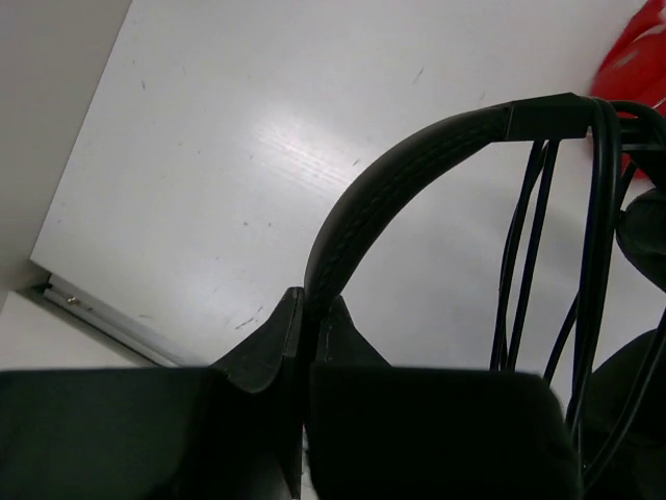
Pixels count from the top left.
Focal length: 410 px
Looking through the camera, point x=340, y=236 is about 0.111 m away.
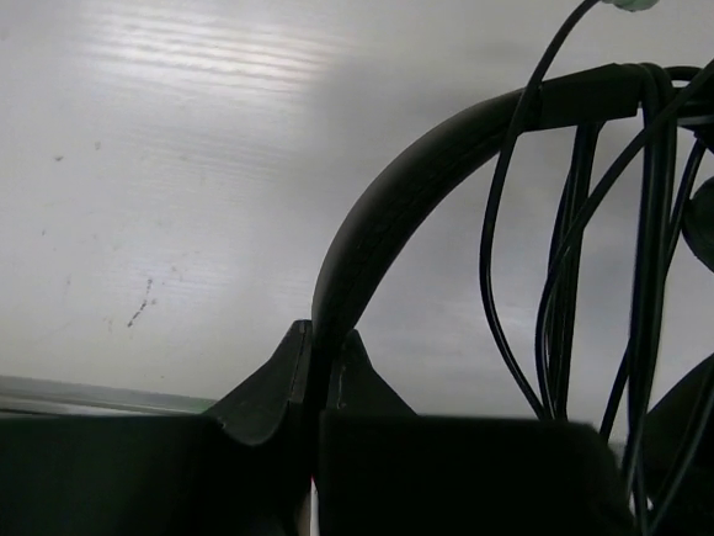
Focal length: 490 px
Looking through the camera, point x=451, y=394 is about 0.363 m away.
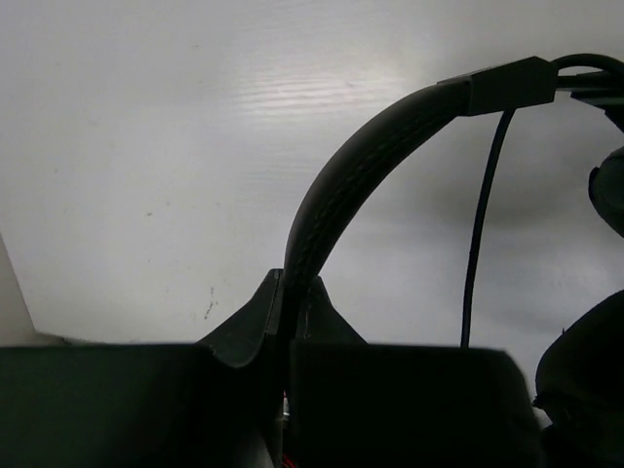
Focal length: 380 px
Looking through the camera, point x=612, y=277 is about 0.258 m away.
